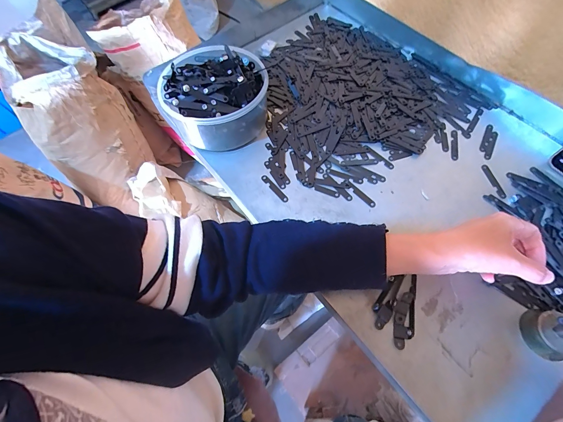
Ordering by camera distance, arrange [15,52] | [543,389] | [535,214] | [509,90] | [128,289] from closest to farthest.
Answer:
[128,289] → [543,389] → [535,214] → [509,90] → [15,52]

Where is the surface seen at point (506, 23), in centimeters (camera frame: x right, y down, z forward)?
(76.1, -63.3, 95.3)

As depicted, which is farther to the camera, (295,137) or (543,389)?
(295,137)

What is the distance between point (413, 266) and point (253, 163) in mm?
245

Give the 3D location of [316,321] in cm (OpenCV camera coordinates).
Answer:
(13.3, 42.5, 108.5)

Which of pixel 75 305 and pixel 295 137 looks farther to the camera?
pixel 295 137

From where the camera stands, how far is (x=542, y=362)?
0.281 metres

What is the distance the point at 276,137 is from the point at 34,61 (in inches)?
45.99

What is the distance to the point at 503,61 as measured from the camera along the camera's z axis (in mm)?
1038

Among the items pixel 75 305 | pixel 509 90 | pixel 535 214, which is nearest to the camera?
pixel 75 305

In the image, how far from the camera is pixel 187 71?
1.257 ft

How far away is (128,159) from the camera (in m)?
1.092

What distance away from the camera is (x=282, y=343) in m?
1.064

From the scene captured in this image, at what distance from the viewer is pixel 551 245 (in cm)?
32.8

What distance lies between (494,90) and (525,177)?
15.2 cm

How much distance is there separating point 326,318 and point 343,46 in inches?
36.03

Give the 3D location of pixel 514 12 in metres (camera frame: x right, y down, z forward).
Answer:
(0.759, -0.645, 0.917)

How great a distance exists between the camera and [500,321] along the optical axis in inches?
11.81

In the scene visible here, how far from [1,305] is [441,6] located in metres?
1.481

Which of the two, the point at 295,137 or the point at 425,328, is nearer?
the point at 425,328

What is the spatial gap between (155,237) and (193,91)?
221mm

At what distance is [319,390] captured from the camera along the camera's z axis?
976 millimetres

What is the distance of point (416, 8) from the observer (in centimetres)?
122.0
